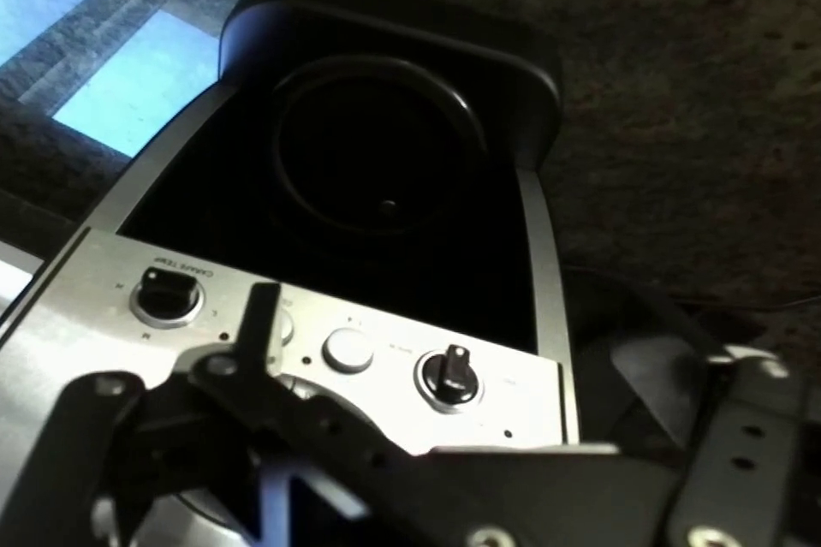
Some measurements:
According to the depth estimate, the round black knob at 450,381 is 0.17 meters from the camera.
